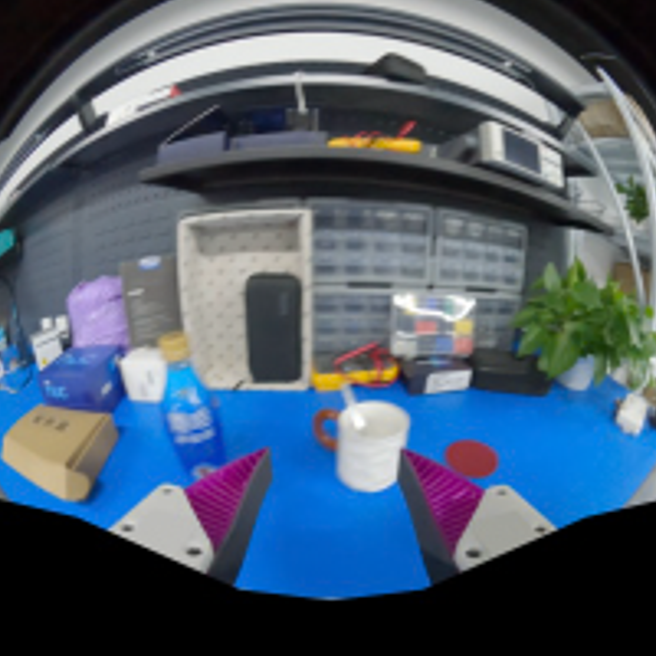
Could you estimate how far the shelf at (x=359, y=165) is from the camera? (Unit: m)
Around 0.46 m.
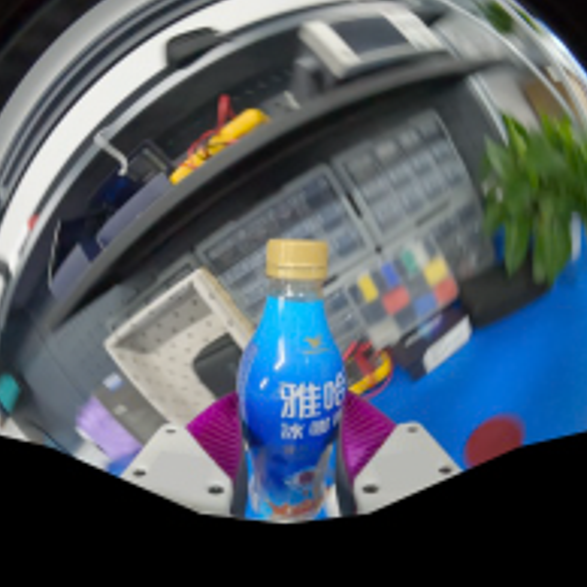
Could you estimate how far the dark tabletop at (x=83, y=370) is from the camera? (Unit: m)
Around 0.70 m.
